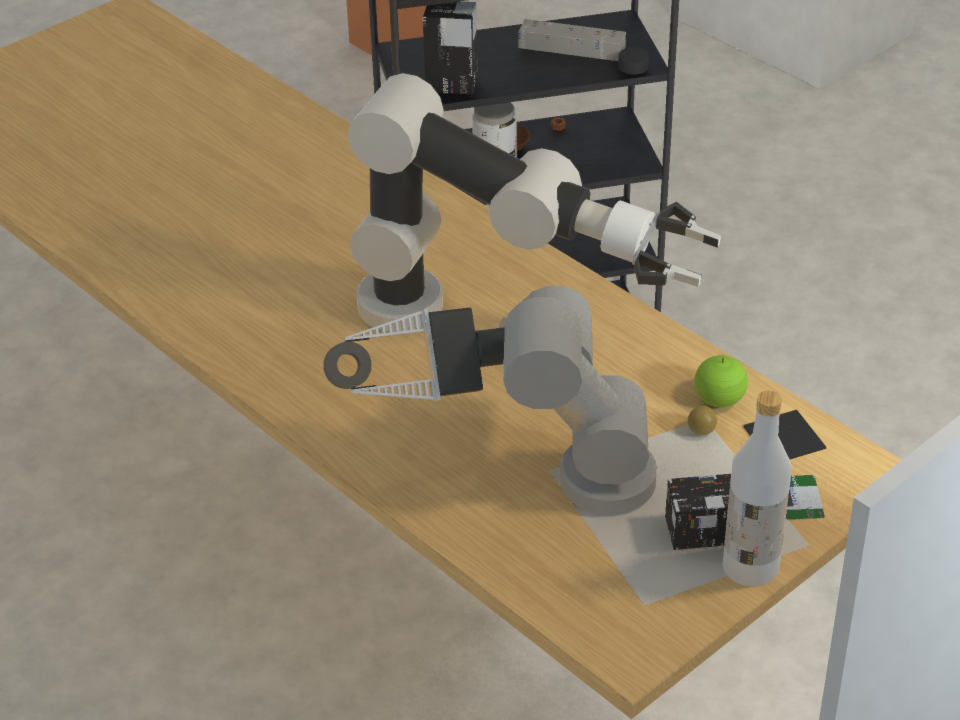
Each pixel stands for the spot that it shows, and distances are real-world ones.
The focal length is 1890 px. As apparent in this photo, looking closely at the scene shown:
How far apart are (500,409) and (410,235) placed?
295mm

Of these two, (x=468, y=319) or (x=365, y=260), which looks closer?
(x=468, y=319)

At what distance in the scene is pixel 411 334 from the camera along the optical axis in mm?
2936

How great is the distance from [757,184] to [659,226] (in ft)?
5.795

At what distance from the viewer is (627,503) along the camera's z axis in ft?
8.583

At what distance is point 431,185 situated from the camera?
3241mm

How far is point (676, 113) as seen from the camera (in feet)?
15.346

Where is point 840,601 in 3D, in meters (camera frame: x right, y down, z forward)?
(0.369, 0.247, 1.937)

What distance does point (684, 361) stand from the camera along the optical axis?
2877mm

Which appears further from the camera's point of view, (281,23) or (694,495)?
(281,23)

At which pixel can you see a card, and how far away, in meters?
(804,499), 2.645 meters

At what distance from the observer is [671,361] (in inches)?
113.28

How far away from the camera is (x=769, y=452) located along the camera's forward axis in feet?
7.839

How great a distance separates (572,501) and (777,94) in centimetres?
234.7

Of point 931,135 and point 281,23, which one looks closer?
point 931,135

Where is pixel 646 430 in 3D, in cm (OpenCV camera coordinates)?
(22.8, 9.7, 259.4)

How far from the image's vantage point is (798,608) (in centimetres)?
342.9

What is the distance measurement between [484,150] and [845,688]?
103.9cm

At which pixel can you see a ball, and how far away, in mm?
(702, 420), 2721 mm
